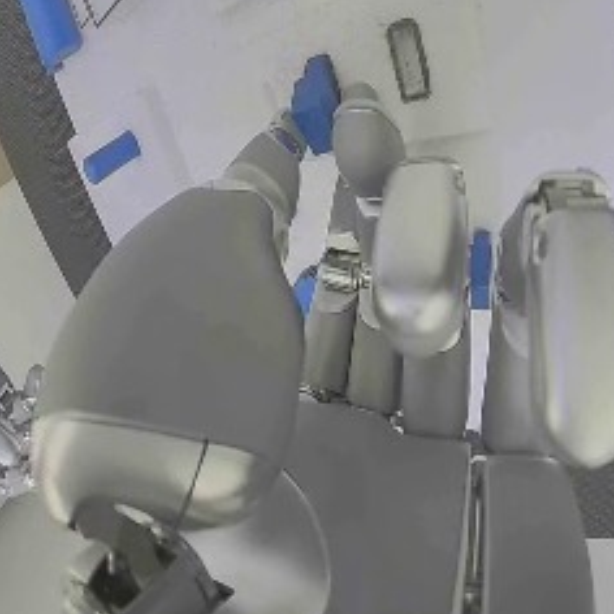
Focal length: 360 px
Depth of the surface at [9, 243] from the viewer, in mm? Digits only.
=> 987
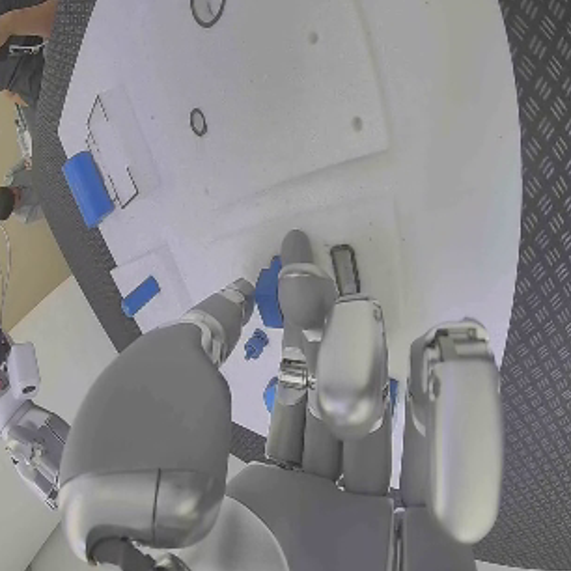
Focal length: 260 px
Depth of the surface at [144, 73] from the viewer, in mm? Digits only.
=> 134
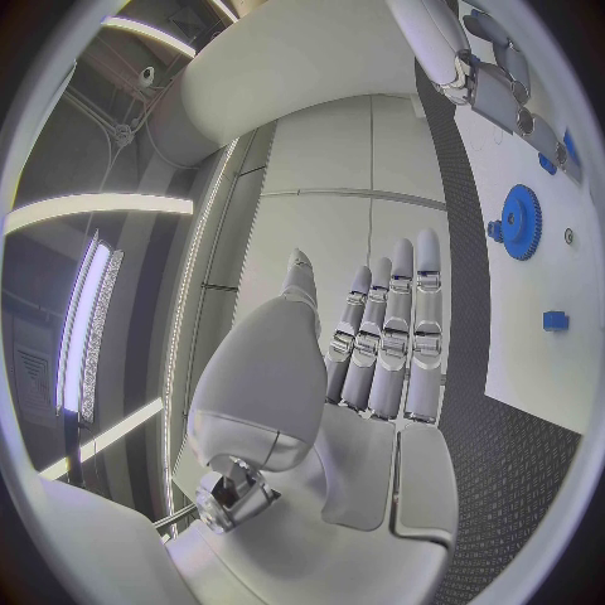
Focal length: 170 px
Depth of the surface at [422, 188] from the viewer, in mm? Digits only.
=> 771
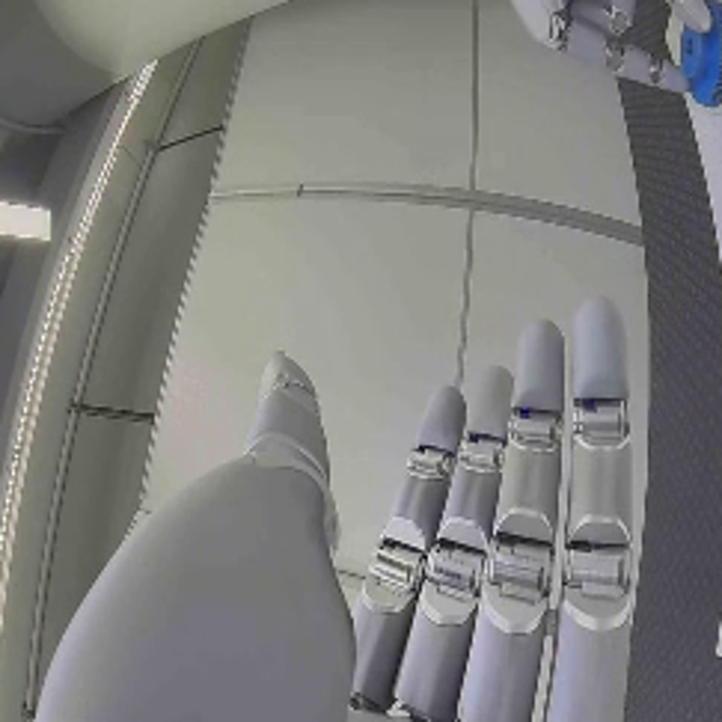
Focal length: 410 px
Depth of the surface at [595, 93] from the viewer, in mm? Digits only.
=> 1015
